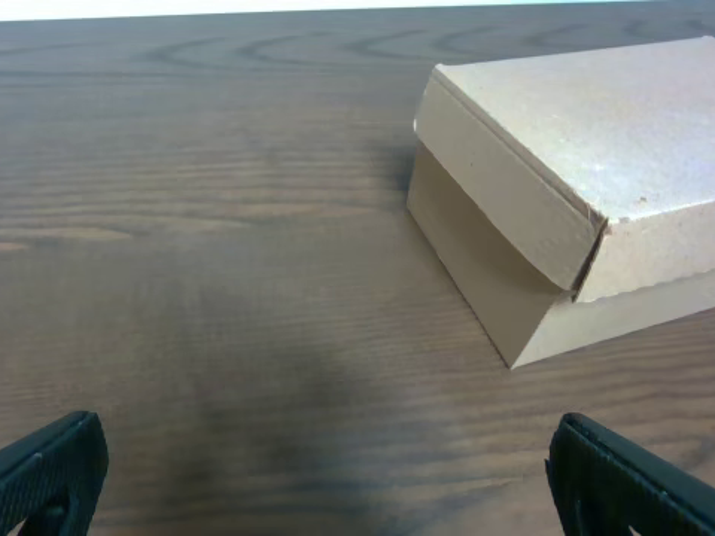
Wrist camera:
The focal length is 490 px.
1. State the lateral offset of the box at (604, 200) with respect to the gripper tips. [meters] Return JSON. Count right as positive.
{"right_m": 0.103}
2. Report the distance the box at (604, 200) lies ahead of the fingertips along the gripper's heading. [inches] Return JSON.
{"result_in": 3.9}
